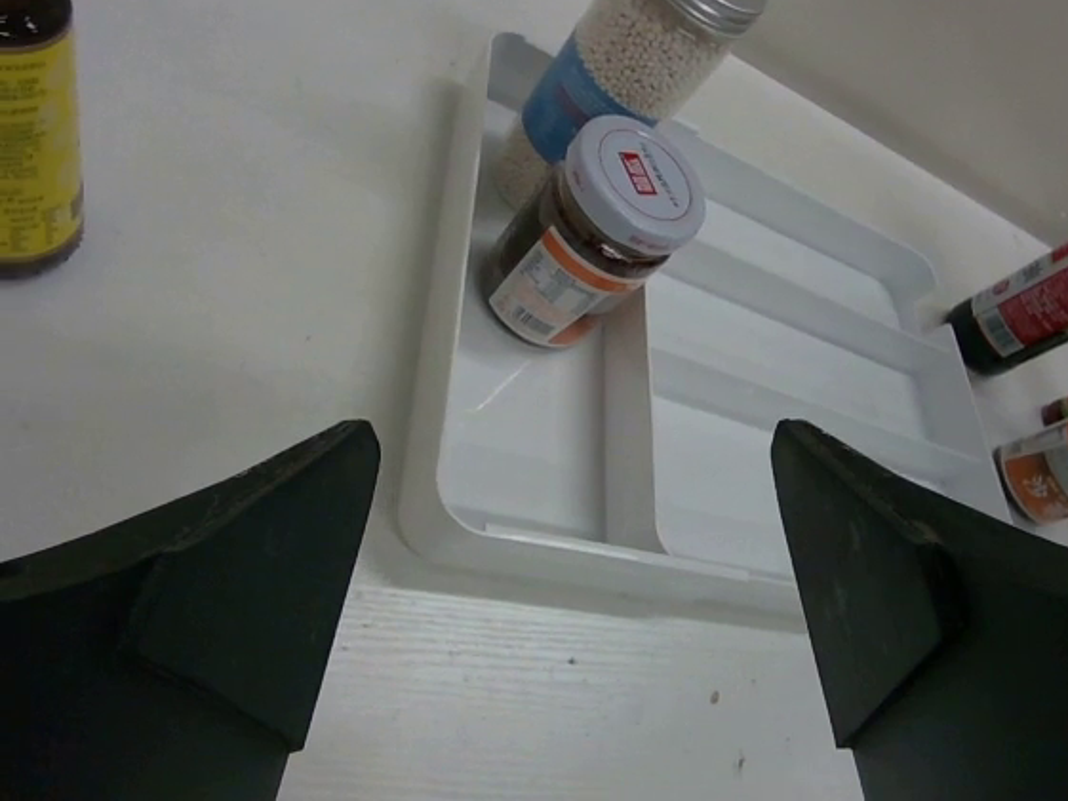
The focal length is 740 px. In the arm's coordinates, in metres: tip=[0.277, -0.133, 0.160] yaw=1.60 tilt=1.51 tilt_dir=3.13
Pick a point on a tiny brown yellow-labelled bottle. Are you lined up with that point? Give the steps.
Tiny brown yellow-labelled bottle: at (40, 126)
Spot straight below the gripper: (345, 615)
Offset right in the image ~ -0.124 m
Offset up in the image ~ 0.092 m
Image right, in the arm's axes = (cos(yaw), sin(yaw)) = (cos(1.60), sin(1.60)) = (-0.029, 1.000)
Image up, in the arm's axes = (-sin(yaw), cos(yaw)) = (-1.000, -0.029)
Move = offset right * image right + offset up * image up = -0.124 * (-0.029, 1.000) + 0.092 * (-1.000, -0.029) = (-0.088, -0.127) m
Goal = tip + move = (0.277, -0.133) + (-0.088, -0.127) = (0.189, -0.260) m
Distance to move = sqrt((-0.088)**2 + (-0.127)**2) = 0.155 m
Lined up (within 0.02 m)? 0.155 >= 0.02, so no
